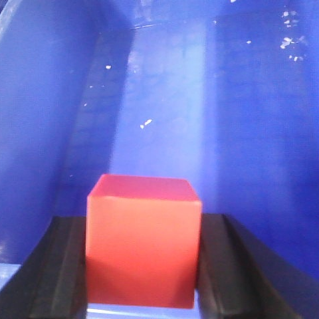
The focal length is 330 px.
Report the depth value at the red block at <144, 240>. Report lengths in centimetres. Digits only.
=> 9.7
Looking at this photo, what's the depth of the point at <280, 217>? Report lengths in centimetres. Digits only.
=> 34.4
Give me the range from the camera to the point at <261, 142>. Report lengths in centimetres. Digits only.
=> 39.4
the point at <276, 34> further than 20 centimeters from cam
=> yep
